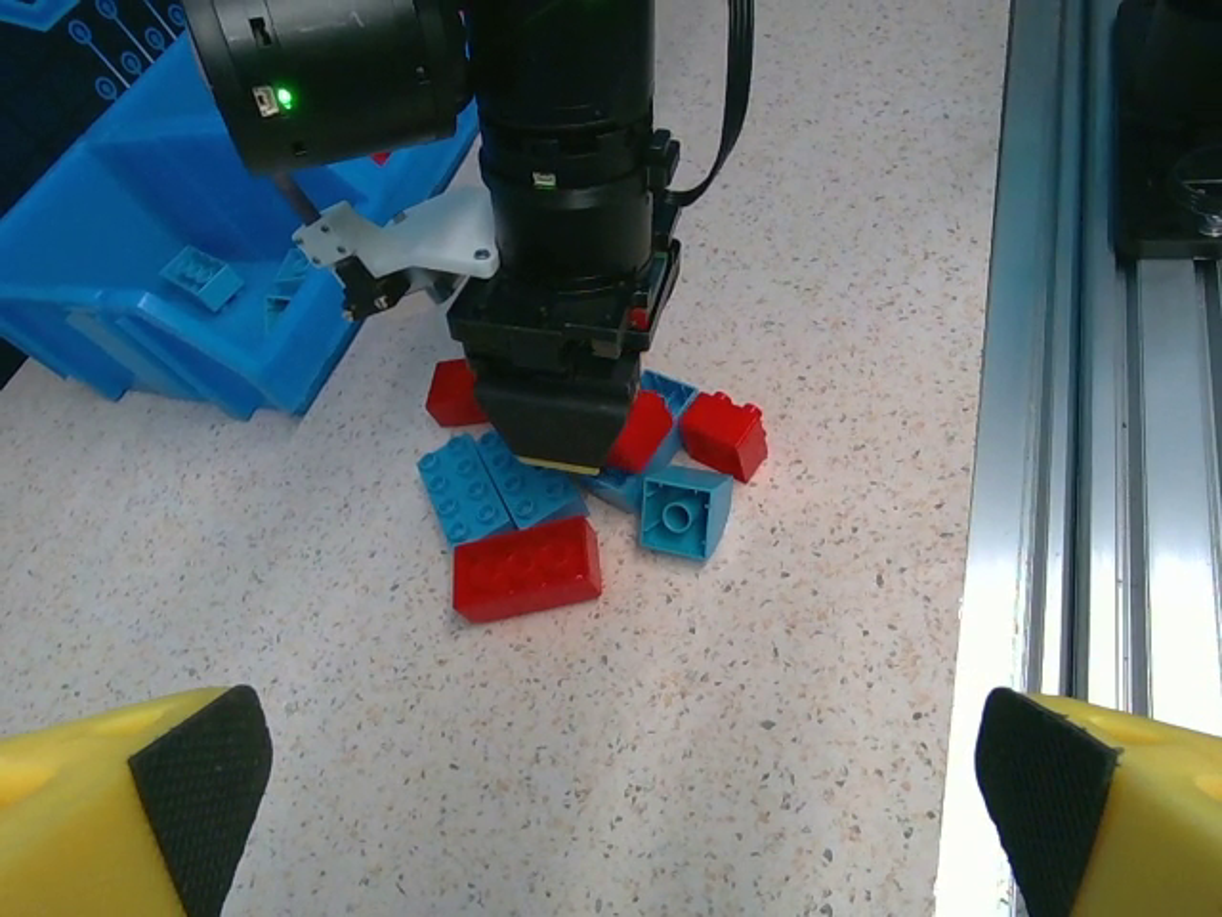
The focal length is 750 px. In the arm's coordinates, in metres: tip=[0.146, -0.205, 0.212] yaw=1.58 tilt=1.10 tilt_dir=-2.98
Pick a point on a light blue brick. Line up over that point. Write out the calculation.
Light blue brick: pixel (541, 495)
Going straight down, the gripper lands at: (791, 881)
Error right in the image ≈ -0.095 m
Error up in the image ≈ 0.158 m
Image right, in the arm's axes = (cos(yaw), sin(yaw)) = (cos(1.58), sin(1.58)) = (-0.009, 1.000)
Image up, in the arm's axes = (-sin(yaw), cos(yaw)) = (-1.000, -0.009)
Move = error right × image right + error up × image up = -0.095 × (-0.009, 1.000) + 0.158 × (-1.000, -0.009) = (-0.157, -0.096) m
Target = tip + move = (0.146, -0.205) + (-0.157, -0.096) = (-0.011, -0.301) m
Distance to move = √((-0.157)² + (-0.096)²) = 0.184 m
Lined up to begin with (within 0.02 m)? 0.184 ≥ 0.02, so no
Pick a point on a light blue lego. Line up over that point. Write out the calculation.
Light blue lego: pixel (684, 501)
Going straight down, the gripper lands at: (791, 881)
Error right in the image ≈ -0.026 m
Error up in the image ≈ 0.140 m
Image right, in the arm's axes = (cos(yaw), sin(yaw)) = (cos(1.58), sin(1.58)) = (-0.009, 1.000)
Image up, in the arm's axes = (-sin(yaw), cos(yaw)) = (-1.000, -0.009)
Move = error right × image right + error up × image up = -0.026 × (-0.009, 1.000) + 0.140 × (-1.000, -0.009) = (-0.140, -0.027) m
Target = tip + move = (0.146, -0.205) + (-0.140, -0.027) = (0.006, -0.232) m
Distance to move = √((-0.140)² + (-0.027)²) = 0.143 m
Lined up to begin with (within 0.02 m)? 0.143 ≥ 0.02, so no
